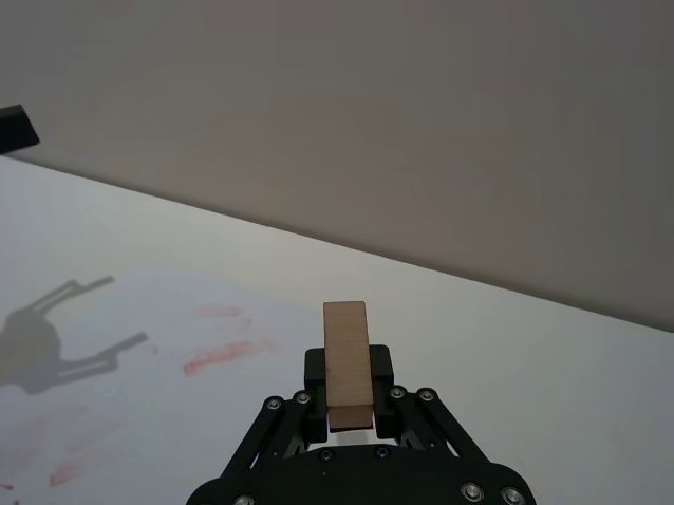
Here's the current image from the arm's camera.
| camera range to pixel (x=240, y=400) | 311 mm |
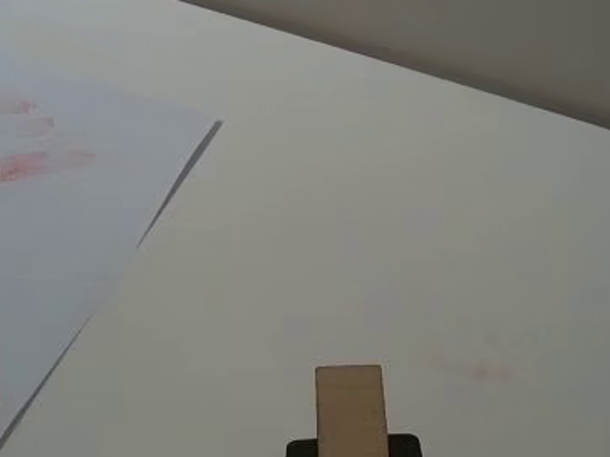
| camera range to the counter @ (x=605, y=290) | 289 mm |
